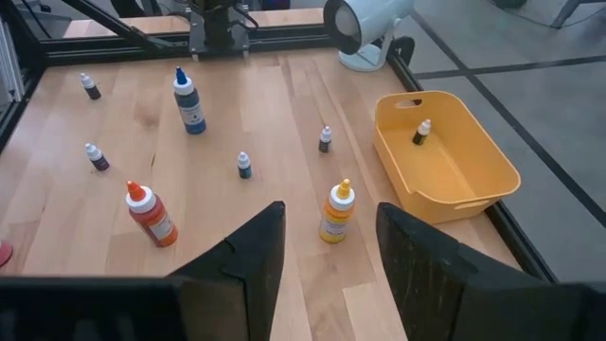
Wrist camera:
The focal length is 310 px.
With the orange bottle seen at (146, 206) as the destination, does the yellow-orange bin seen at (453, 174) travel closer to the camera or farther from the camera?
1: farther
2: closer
2
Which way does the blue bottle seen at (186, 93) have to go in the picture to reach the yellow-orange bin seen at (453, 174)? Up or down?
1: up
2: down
2
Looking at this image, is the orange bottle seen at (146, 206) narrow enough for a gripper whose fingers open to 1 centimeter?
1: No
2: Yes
1
